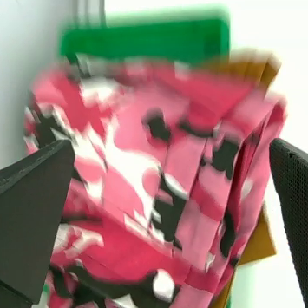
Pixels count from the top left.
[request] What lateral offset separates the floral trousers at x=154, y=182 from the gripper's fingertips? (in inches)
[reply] 0.5 in left
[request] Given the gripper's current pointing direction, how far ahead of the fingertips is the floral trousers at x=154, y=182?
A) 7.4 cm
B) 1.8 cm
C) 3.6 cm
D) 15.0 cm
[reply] A
